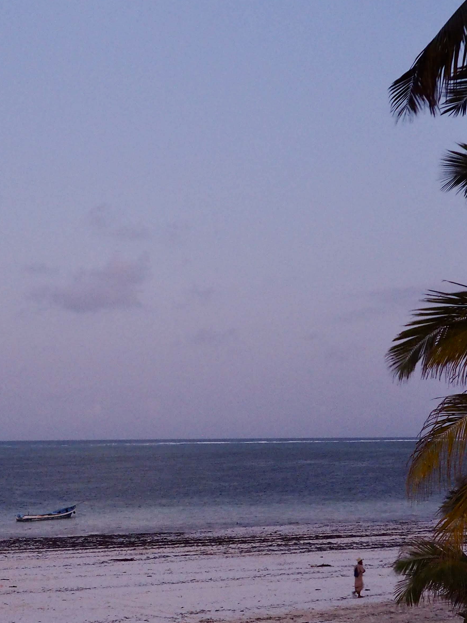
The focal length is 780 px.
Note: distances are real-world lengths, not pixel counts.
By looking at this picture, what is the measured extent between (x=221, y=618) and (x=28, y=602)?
19.9 ft

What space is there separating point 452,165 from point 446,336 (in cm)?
223

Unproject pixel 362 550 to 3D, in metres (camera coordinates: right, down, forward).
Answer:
(5.59, 10.34, 33.05)

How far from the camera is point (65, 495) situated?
201 feet

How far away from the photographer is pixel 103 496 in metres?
60.9

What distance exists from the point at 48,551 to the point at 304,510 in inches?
947

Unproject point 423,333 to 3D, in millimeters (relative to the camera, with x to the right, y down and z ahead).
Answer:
(1657, 224, 7046)

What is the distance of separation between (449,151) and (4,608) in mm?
18070

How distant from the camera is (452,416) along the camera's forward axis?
7199 millimetres

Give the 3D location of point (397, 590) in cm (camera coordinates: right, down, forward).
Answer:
(348, 588, 1607)

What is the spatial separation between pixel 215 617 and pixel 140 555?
1198 cm

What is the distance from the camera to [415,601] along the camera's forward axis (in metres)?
12.1

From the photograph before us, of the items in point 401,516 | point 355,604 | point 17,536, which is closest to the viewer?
point 355,604

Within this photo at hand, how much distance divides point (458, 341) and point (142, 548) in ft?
96.9

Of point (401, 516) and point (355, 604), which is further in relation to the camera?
point (401, 516)

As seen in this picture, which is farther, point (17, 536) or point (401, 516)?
point (401, 516)

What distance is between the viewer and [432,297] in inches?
269

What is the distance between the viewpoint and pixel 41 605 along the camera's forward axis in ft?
69.8

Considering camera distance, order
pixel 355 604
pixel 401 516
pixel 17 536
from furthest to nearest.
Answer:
pixel 401 516 > pixel 17 536 > pixel 355 604

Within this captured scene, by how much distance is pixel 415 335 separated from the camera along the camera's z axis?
7134mm

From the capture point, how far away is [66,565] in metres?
28.1

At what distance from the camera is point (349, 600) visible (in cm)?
2226
